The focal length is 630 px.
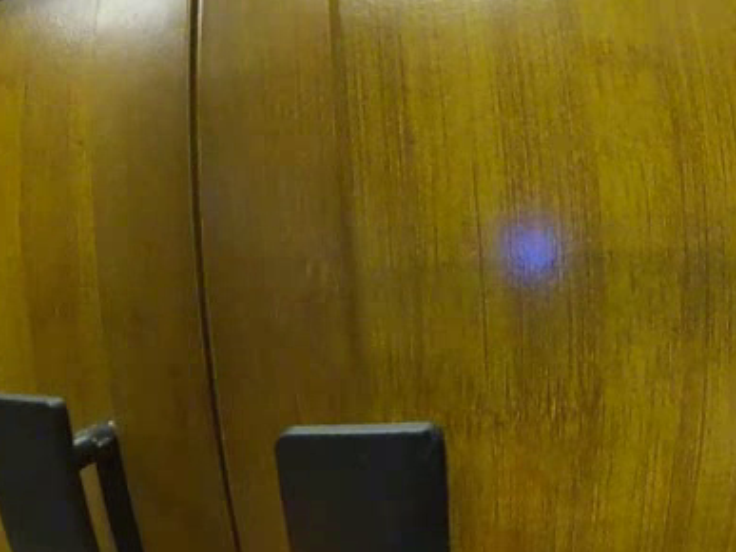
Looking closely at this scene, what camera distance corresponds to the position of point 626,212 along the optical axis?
12.8 cm

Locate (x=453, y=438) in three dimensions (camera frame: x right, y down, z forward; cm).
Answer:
(2.1, 4.4, 13.9)

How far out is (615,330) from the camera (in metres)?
0.13

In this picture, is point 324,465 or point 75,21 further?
point 75,21

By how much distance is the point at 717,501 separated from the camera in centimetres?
12.9

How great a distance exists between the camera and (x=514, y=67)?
130 millimetres

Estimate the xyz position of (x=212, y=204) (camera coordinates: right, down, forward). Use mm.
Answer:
(-36, -19, 137)

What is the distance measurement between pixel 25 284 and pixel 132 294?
1.68 inches

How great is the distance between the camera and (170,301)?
0.14 meters

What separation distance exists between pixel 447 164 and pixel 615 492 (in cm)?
9.9

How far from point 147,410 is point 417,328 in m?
0.07

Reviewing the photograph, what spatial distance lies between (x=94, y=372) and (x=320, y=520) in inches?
3.33

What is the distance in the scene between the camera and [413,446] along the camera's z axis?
0.10 metres

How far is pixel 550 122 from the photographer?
0.13 metres

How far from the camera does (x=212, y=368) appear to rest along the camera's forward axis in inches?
5.47

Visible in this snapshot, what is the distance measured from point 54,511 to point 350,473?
2.87 inches

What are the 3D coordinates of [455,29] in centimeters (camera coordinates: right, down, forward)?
(2.0, -6.6, 13.1)

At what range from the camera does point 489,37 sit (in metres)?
0.13

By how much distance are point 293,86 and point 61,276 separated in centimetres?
8.5
